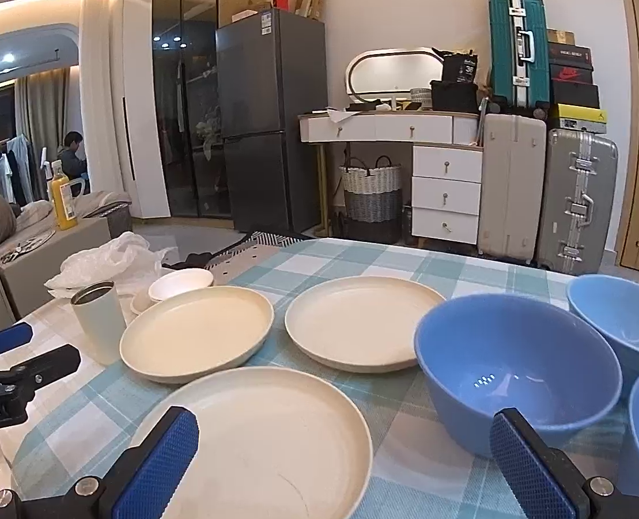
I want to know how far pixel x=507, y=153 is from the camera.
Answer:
Roughly 61.0in
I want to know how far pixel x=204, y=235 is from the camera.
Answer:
Roughly 105.0in
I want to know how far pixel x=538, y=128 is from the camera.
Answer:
Roughly 55.5in
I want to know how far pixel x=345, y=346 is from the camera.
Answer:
Roughly 16.2in
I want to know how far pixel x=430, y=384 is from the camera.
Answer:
Roughly 8.9in
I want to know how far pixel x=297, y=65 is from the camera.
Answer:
Roughly 84.9in
